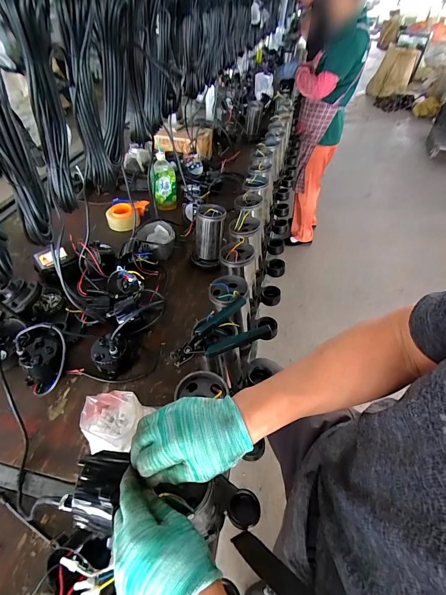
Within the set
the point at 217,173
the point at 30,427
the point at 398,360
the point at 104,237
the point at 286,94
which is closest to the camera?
the point at 398,360

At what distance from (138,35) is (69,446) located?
36.77 inches

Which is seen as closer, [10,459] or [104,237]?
[10,459]

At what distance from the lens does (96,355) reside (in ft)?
2.198

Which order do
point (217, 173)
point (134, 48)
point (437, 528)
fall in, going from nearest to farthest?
point (437, 528) < point (134, 48) < point (217, 173)

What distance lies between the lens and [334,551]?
28.1 cm

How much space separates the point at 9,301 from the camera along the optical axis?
78.5 cm

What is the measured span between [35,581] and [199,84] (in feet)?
4.825

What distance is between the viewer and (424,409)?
0.804 ft

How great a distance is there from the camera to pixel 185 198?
3.979ft

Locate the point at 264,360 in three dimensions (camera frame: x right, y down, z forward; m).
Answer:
(0.109, 0.175, 0.807)

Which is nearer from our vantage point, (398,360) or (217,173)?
(398,360)

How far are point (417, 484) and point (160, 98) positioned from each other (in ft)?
3.371

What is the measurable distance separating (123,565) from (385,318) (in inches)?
15.48

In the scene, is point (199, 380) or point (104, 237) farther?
point (104, 237)

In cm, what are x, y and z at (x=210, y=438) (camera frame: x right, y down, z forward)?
(-1.4, 15.4, 31.5)

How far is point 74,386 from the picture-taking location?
67.8 centimetres

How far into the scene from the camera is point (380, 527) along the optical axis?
239mm

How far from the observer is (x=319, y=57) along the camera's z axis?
1804 millimetres

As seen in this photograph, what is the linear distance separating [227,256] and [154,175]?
51.6 cm

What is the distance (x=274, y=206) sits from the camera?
120.2 cm

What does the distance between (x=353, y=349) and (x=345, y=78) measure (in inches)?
80.44

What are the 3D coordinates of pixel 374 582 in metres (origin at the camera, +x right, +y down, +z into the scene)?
(0.123, 0.234, 0.239)
